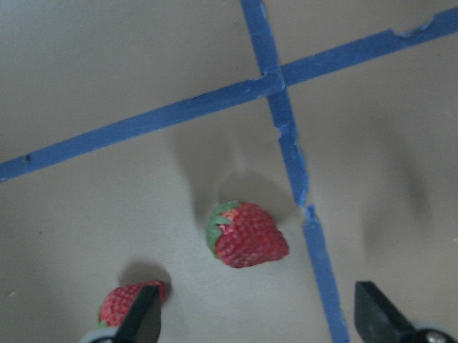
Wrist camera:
How far must the arm move sideways so the gripper is aligned with the red strawberry @ (244, 237)? In centimetres, please.
left: 0.6

To center the gripper's aim on the red strawberry @ (244, 237), which vertical direction in the camera picture?
up

